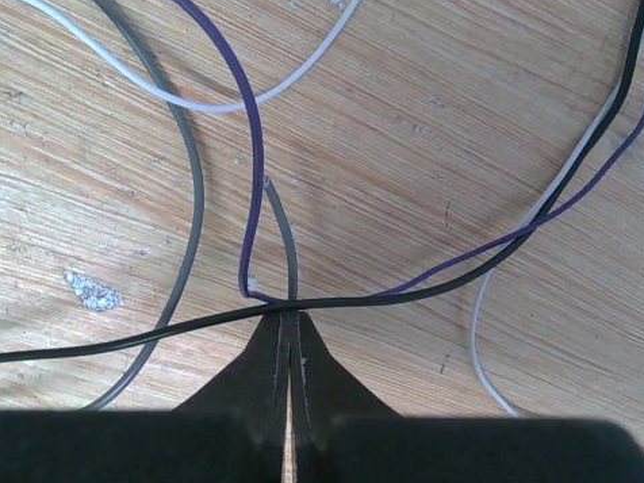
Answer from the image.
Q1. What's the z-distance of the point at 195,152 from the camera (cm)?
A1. Looks like 14.5 cm.

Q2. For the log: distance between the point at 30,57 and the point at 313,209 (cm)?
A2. Roughly 8.4 cm in a straight line.

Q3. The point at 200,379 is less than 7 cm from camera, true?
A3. No

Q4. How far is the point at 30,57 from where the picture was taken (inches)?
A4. It's roughly 5.2 in from the lens.

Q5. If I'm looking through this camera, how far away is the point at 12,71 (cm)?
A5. It's about 13.3 cm away.

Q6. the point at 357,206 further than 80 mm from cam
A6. Yes

